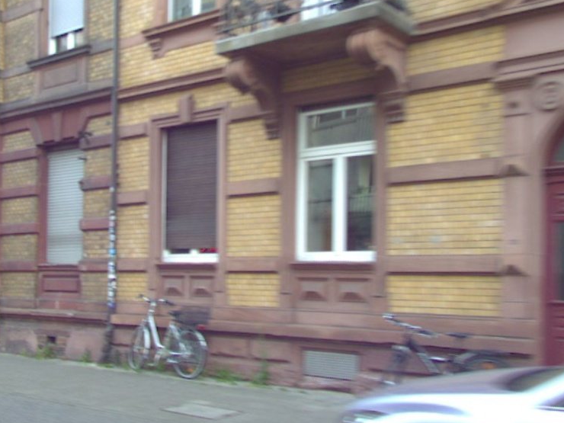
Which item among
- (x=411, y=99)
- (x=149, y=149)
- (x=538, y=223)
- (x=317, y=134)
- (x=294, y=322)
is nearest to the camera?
(x=538, y=223)

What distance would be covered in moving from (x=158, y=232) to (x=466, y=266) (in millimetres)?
4923

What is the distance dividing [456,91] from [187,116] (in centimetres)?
406

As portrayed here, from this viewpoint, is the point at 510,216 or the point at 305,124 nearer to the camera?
the point at 510,216

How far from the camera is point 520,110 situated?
29.3 feet

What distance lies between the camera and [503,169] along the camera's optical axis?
8997 millimetres

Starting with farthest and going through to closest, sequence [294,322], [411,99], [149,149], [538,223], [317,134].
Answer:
[149,149]
[317,134]
[294,322]
[411,99]
[538,223]

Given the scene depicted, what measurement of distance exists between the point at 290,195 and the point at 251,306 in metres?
1.61

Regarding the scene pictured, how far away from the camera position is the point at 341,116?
38.8 ft

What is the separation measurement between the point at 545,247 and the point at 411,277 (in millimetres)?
1501

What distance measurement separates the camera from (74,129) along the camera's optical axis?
1315cm

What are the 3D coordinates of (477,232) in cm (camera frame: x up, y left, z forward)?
(-25, -218, 915)

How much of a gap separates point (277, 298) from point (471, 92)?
139 inches

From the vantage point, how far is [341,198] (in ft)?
33.8

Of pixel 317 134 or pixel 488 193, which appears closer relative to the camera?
pixel 488 193

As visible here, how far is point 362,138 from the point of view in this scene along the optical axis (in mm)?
10661

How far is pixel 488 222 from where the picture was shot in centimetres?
908

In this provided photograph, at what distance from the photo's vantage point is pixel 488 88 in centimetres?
923

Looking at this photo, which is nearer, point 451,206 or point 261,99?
point 451,206

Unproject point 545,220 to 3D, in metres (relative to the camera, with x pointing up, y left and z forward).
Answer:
(-0.12, -2.82, 8.91)

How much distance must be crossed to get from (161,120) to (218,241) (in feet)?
7.05

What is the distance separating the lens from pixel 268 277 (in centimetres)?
1061

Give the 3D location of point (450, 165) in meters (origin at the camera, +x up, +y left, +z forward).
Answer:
(0.50, -1.91, 9.32)
